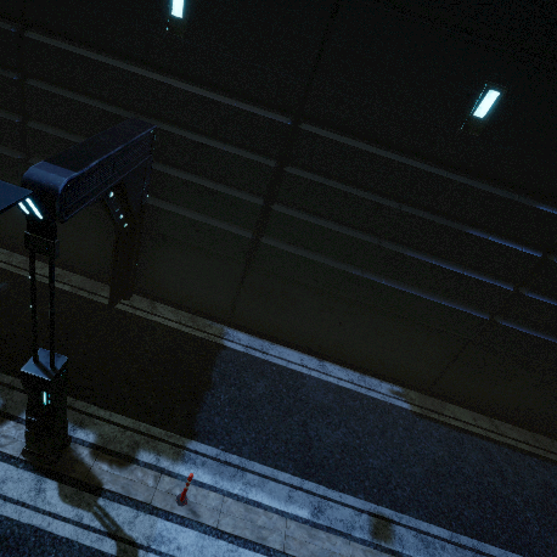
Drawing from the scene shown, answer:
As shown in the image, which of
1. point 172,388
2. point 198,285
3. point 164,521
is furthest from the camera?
point 198,285

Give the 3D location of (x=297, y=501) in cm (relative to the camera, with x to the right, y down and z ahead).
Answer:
(33, 436, 805)

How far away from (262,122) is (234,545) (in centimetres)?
789

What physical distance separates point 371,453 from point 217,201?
6.83m

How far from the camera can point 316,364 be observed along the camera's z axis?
36.5 ft

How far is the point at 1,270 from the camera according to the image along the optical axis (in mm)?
9891

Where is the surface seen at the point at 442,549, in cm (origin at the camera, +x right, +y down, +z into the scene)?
(317, 528, 837)

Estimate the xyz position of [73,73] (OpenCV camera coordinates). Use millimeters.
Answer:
(-4306, -4309, 7555)

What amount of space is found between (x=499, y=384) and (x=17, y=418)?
11.6 meters

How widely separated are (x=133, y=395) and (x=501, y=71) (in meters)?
9.63

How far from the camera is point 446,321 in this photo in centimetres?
1003

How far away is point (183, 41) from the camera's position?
723 cm

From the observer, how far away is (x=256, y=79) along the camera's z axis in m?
7.50

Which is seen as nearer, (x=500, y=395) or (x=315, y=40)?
(x=315, y=40)

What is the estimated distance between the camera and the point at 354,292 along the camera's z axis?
986cm

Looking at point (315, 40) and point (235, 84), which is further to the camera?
point (235, 84)

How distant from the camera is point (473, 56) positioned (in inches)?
274

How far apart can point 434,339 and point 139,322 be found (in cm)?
775

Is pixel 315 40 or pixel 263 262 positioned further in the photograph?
pixel 263 262

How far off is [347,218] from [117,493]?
7.01 meters

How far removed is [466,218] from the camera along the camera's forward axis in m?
8.47

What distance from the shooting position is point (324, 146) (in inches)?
312

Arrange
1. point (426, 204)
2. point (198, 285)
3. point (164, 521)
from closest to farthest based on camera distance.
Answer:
point (164, 521)
point (426, 204)
point (198, 285)
